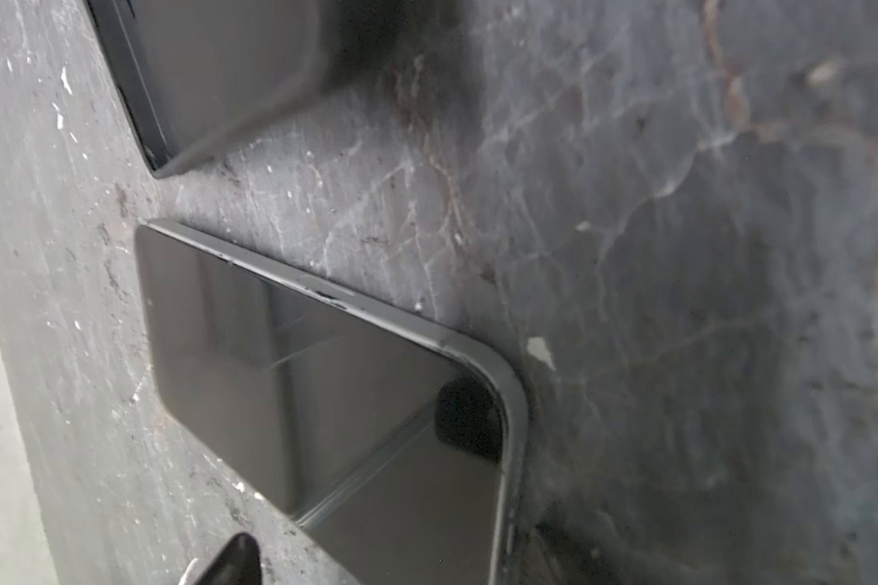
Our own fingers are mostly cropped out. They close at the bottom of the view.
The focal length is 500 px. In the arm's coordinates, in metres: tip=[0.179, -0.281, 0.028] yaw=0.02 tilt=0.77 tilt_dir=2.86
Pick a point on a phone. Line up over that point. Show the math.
Phone: pixel (356, 410)
Where the gripper would land: (444, 520)
Offset right in the picture ~ -0.027 m
Offset up in the picture ~ 0.016 m
Picture right, in the arm's axes = (cos(yaw), sin(yaw)) = (cos(0.02), sin(0.02)) = (1.000, 0.020)
Picture up, in the arm's axes = (-sin(yaw), cos(yaw)) = (-0.020, 1.000)
Move = offset right * picture right + offset up * picture up = -0.027 * (1.000, 0.020) + 0.016 * (-0.020, 1.000) = (-0.027, 0.015) m
Target = tip + move = (0.179, -0.281) + (-0.027, 0.015) = (0.152, -0.266) m
Distance to move = sqrt((-0.027)**2 + 0.015**2) = 0.031 m
Lined up to begin with (within 0.02 m)? 0.031 >= 0.02, so no
